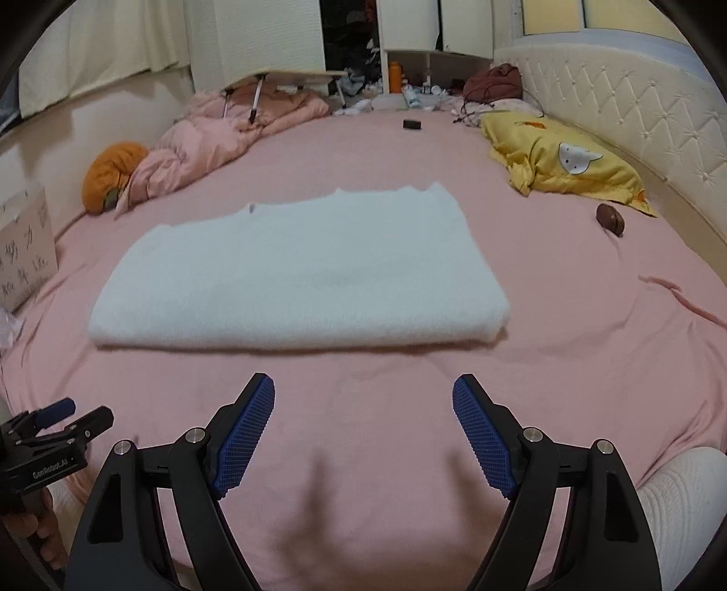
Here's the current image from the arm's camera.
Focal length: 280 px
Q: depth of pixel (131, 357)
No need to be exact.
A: 24 cm.
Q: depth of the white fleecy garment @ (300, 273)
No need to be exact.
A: 29 cm.
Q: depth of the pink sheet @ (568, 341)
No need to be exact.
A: 21 cm.
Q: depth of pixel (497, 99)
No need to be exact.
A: 87 cm.
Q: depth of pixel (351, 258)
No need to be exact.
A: 30 cm.
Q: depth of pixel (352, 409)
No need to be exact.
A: 20 cm.
